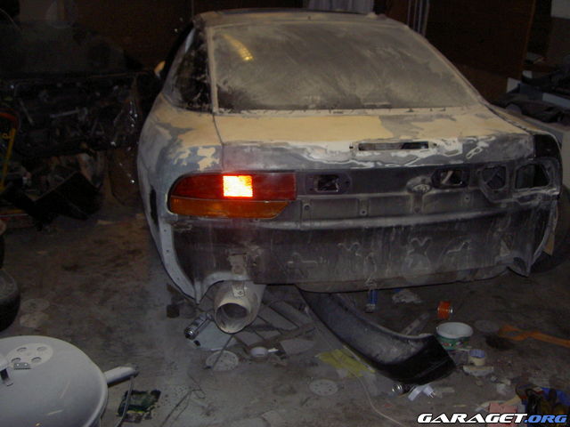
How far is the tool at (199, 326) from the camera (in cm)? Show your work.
Edges: (208, 313), (186, 338)
Physical span across the view: about 15.2 cm
Span in the image = sqrt((208 - 186)^2 + (338 - 313)^2) = 33 px
Focal length: about 640 px
Depth = focal length * physical span / span in the image = 640 * 15.2 / 33 = 294.8 cm
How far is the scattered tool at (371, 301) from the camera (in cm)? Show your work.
Edges: (373, 289), (370, 312)
Physical span across the view: about 11.5 cm
Span in the image = sqrt((373 - 370)^2 + (312 - 289)^2) = 23 px
Depth = focal length * physical span / span in the image = 640 * 11.5 / 23 = 320.0 cm
